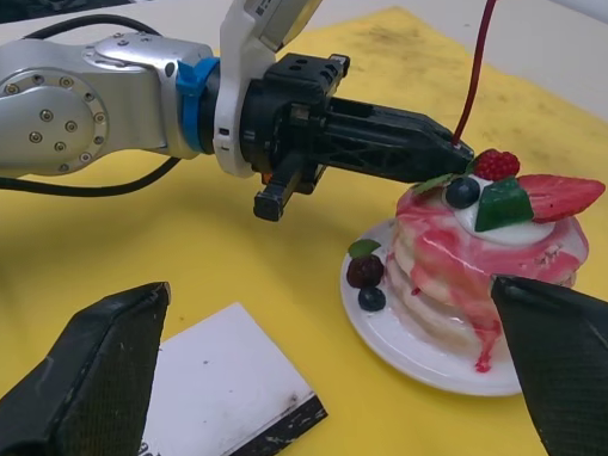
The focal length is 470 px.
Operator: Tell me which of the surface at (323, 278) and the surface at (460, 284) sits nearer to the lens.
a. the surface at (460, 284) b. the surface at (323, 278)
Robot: a. the surface at (460, 284)
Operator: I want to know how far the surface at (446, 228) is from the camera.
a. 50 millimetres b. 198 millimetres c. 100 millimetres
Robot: b. 198 millimetres
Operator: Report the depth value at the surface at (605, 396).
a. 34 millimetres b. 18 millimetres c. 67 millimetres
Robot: c. 67 millimetres
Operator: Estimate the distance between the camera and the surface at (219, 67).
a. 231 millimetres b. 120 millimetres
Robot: a. 231 millimetres
